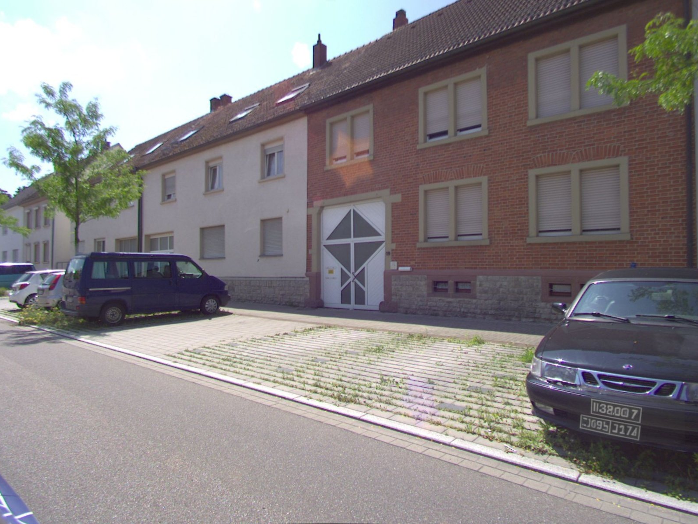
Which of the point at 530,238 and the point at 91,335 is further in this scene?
the point at 530,238

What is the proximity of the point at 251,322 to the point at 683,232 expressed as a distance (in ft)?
32.9

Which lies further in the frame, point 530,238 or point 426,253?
point 426,253

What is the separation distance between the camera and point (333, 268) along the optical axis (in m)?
15.6

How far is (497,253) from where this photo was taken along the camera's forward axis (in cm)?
1163

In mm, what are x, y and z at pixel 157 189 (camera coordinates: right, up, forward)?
(-10423, 3805, 23285)

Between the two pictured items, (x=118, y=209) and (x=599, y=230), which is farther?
(x=118, y=209)

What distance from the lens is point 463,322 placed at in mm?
11065

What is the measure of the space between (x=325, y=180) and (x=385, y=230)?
3.26 metres

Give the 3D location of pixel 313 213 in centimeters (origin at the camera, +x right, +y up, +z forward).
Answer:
(-131, 172, 1595)

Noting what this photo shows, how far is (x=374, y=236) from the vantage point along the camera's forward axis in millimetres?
14420

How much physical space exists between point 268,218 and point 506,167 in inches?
378

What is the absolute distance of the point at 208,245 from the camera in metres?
20.4

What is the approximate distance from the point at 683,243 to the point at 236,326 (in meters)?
10.1

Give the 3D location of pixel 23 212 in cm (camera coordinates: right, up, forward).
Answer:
(-3020, 442, 3928)

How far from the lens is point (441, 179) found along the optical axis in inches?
499

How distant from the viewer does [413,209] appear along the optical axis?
1324 centimetres

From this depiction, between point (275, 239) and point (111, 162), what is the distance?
6.36 meters

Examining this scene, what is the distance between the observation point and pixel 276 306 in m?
16.3

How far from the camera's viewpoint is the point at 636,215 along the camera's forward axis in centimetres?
974

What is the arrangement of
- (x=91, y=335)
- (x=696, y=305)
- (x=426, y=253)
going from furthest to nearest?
1. (x=426, y=253)
2. (x=91, y=335)
3. (x=696, y=305)

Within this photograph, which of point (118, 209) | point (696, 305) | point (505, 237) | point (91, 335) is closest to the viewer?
point (696, 305)

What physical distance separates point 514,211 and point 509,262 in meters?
1.28
